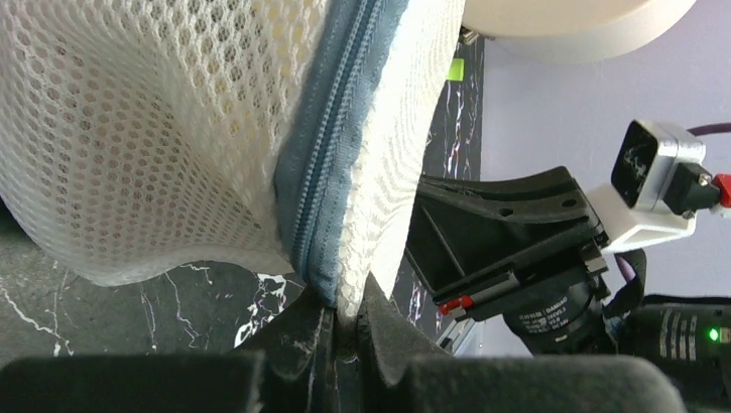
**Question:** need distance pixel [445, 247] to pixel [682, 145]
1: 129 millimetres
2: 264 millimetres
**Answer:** 1

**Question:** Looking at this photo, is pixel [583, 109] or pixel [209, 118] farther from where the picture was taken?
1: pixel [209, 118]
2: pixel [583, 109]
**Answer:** 2

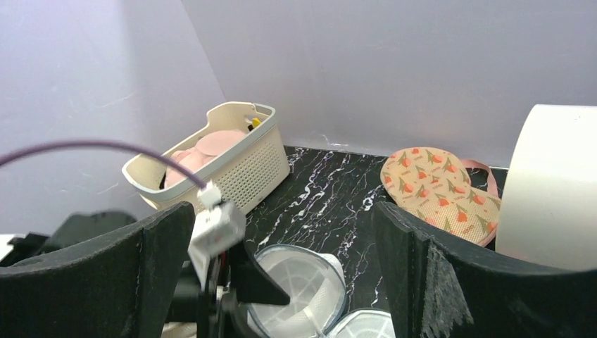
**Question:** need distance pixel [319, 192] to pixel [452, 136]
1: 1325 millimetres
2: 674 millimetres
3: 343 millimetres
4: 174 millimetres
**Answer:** 3

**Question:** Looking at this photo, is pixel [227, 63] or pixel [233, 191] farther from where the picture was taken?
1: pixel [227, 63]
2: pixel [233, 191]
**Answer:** 1

